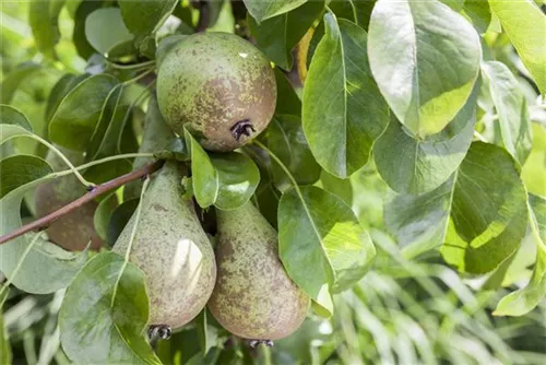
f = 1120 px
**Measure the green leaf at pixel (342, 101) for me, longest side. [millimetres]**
~88 mm

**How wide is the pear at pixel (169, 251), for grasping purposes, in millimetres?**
~53 mm

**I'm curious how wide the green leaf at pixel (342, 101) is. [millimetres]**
~44 mm

